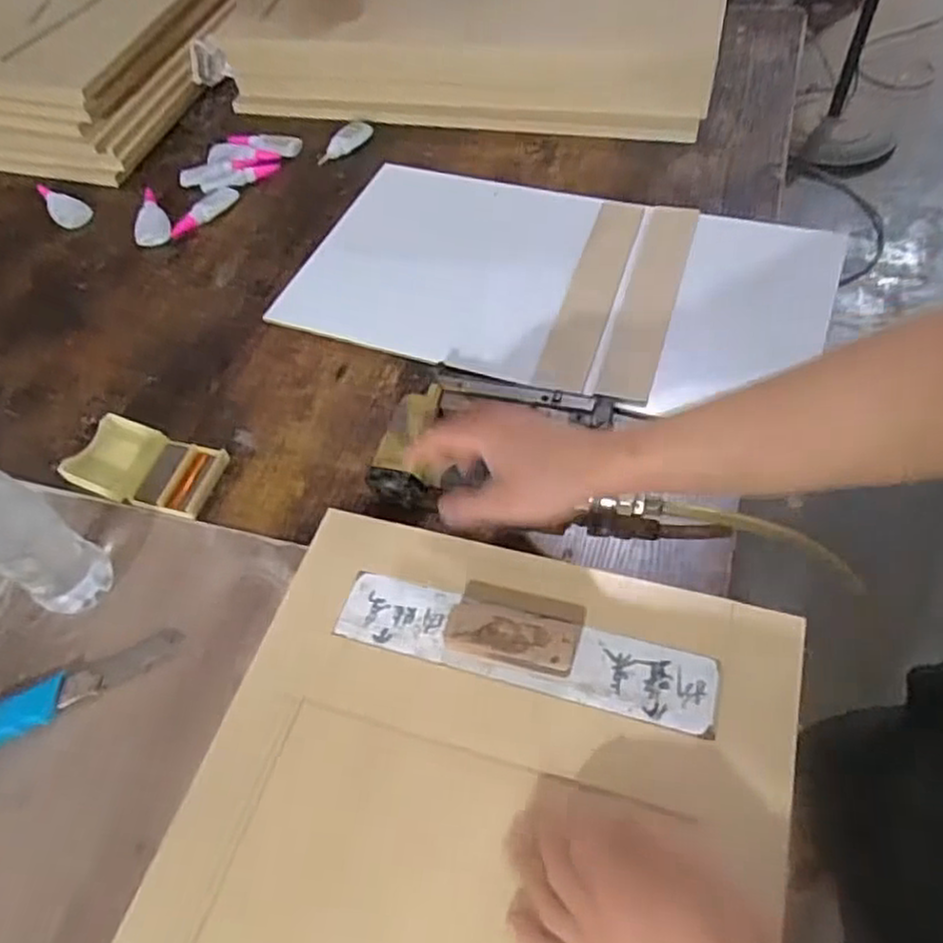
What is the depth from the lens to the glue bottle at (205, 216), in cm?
90.6
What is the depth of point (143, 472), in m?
0.676
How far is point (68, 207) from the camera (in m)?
0.924
